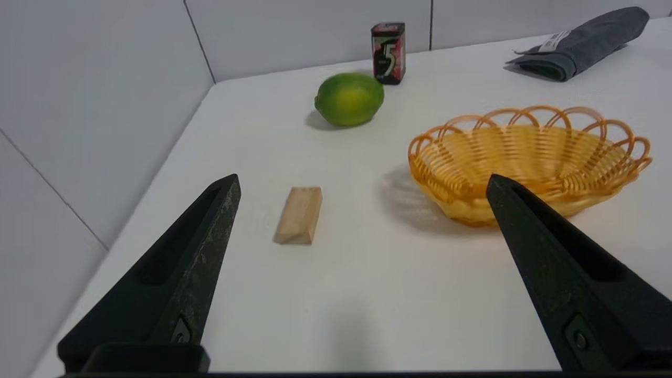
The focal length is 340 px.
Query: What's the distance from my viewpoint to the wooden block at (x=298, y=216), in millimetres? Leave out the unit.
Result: 307
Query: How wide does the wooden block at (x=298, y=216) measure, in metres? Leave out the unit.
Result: 0.034
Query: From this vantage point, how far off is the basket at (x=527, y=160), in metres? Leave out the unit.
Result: 0.316
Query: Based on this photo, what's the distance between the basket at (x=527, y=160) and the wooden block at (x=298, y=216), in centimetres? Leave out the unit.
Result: 21.9
